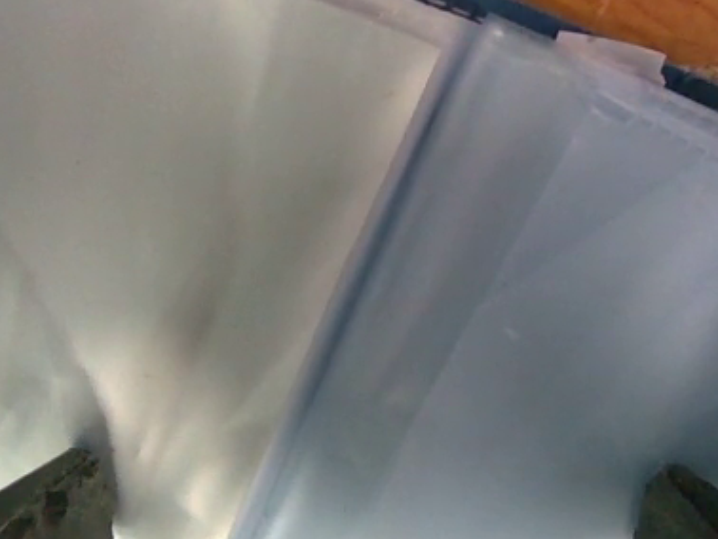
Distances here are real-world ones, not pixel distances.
Prompt: What is the Euclidean distance between point [568, 312] and point [38, 397]?
Response: My estimate is 6.4 centimetres.

Prompt: Depth reading at point [206, 416]?
Response: Roughly 9.3 centimetres from the viewpoint.

Prompt: So how far away from us is point [255, 198] in this picture?
Response: Close to 8.2 centimetres.

Prompt: Compute the norm of the vector from point [206, 416] to point [255, 198].
Response: Around 2.9 centimetres.

Prompt: From this vantage point, how far off is point [479, 469]?
Response: It's 9.5 centimetres away.

Prompt: distance camera point [639, 162]
Response: Looks like 7.9 centimetres.

Prompt: Say the depth of point [466, 448].
Response: Estimated at 9.4 centimetres.

